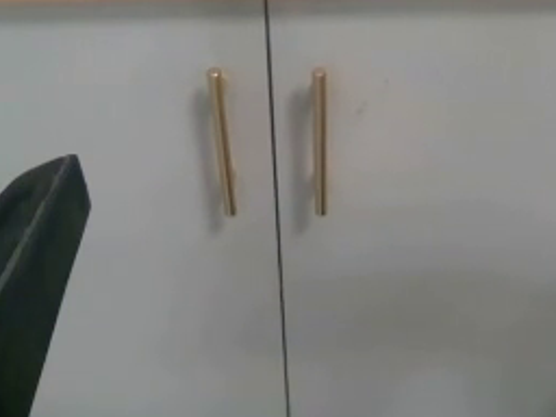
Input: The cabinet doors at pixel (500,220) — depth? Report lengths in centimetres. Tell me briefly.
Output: The cabinet doors at pixel (500,220) has a depth from the camera of 67.2 centimetres.
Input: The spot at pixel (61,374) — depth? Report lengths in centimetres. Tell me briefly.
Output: The spot at pixel (61,374) has a depth from the camera of 84.8 centimetres.
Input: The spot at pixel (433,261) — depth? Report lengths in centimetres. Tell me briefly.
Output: The spot at pixel (433,261) has a depth from the camera of 71.2 centimetres.
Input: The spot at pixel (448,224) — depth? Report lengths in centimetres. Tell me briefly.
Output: The spot at pixel (448,224) has a depth from the camera of 67.7 centimetres.
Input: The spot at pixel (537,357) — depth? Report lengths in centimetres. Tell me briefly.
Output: The spot at pixel (537,357) has a depth from the camera of 82.2 centimetres.
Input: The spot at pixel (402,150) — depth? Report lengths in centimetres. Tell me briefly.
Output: The spot at pixel (402,150) has a depth from the camera of 61.5 centimetres.
